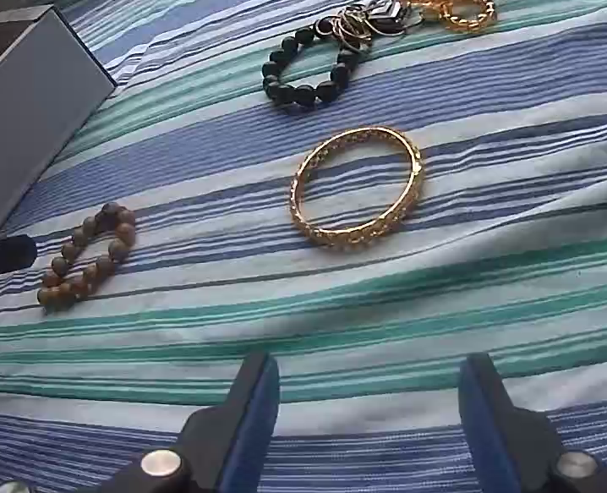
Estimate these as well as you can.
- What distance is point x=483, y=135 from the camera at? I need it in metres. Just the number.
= 0.227
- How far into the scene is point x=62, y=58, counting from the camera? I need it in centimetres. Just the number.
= 38.6
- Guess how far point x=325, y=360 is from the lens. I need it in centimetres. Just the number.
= 20.5
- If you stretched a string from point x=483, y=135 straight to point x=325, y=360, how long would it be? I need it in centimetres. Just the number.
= 12.4
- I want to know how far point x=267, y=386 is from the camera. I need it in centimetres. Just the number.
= 11.3
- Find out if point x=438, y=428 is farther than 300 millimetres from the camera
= no
